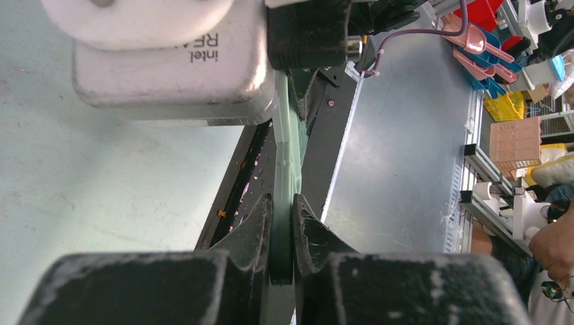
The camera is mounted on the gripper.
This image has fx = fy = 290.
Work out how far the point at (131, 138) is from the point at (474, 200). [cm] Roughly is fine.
69 centimeters
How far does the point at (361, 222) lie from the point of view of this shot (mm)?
443 millimeters
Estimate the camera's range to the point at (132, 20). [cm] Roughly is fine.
5 centimeters
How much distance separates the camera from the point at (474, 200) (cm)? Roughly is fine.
65 centimeters
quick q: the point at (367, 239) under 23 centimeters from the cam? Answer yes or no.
no
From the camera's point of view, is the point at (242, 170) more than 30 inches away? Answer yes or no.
no
